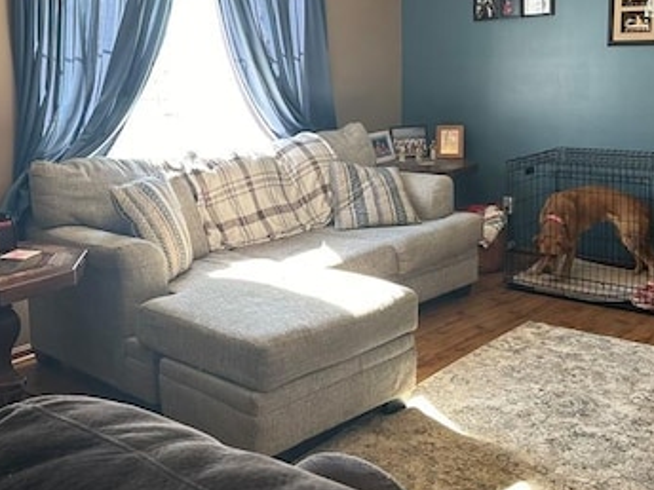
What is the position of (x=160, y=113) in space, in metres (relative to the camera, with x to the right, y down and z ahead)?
(-0.89, -0.71, 4.50)

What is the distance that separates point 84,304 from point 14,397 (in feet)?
1.75

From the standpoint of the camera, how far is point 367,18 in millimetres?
5611

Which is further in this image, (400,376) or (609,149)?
(609,149)

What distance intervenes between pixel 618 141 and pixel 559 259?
2.66ft

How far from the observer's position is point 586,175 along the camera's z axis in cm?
529

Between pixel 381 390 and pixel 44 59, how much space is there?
2084 millimetres

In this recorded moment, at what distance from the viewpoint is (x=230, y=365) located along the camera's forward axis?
9.21 ft

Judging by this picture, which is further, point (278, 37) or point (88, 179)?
point (278, 37)

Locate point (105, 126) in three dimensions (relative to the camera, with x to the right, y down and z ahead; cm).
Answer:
(-108, -58, 407)

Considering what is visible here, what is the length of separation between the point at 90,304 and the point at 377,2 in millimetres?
3210

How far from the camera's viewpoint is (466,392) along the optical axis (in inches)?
138

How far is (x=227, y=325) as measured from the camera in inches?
113

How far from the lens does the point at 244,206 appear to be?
4.23m

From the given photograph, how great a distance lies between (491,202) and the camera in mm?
5763

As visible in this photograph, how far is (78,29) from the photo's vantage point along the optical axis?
387 cm

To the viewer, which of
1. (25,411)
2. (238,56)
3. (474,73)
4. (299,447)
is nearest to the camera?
(25,411)

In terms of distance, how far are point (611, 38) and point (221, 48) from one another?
7.50 ft

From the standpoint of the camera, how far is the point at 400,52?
5942 millimetres

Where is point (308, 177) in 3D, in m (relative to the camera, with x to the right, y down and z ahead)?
(-0.10, -0.37, 4.58)

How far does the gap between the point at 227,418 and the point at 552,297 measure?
2508 millimetres

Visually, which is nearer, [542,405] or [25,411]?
[25,411]

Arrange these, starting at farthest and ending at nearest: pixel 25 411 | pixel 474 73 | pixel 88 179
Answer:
pixel 474 73
pixel 88 179
pixel 25 411
